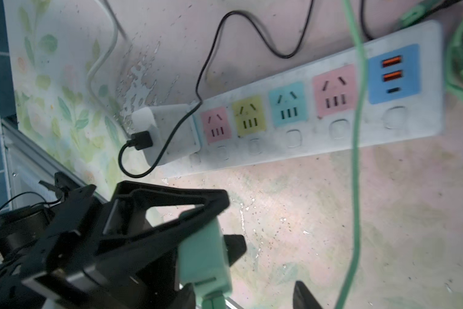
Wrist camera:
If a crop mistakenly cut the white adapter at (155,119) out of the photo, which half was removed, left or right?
Left
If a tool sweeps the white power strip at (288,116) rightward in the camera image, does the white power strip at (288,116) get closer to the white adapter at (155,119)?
No
